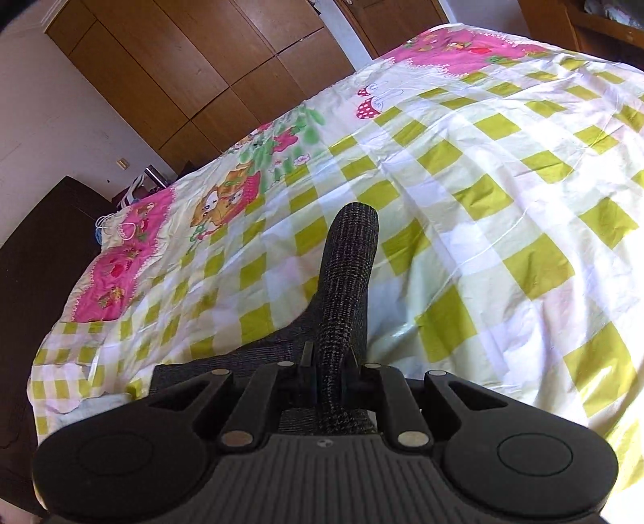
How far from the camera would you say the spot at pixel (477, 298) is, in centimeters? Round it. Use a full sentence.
The spot at pixel (477, 298) has a depth from the camera of 24 centimeters.
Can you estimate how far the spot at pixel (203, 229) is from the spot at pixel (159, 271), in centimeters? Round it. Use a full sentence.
Taking depth into account, the spot at pixel (159, 271) and the spot at pixel (203, 229) are 18 centimeters apart.
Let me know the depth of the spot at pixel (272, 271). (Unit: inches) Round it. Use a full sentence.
Looking through the camera, the spot at pixel (272, 271) is about 17 inches away.
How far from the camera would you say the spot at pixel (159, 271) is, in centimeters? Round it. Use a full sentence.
The depth of the spot at pixel (159, 271) is 75 centimeters.
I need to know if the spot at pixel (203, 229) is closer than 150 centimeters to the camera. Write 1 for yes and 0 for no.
1
